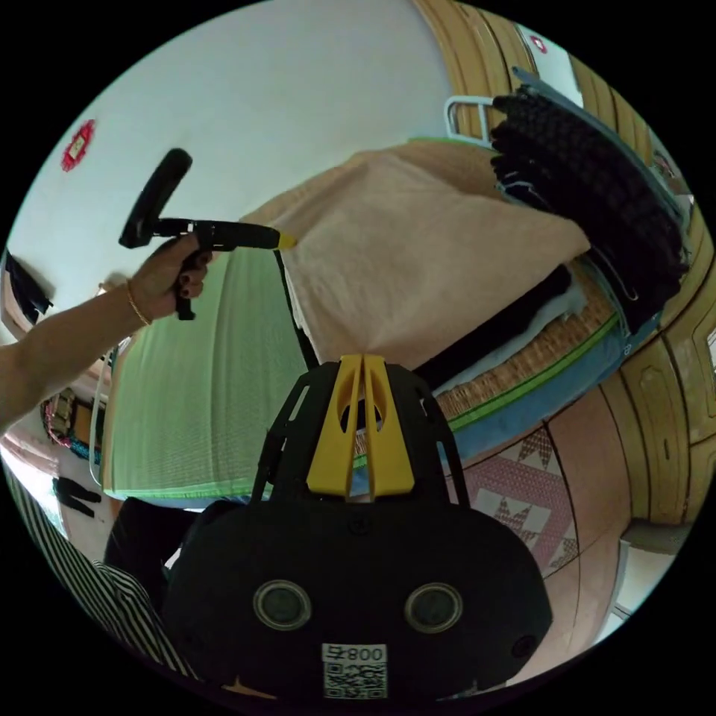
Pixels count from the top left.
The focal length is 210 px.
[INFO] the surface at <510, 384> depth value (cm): 28
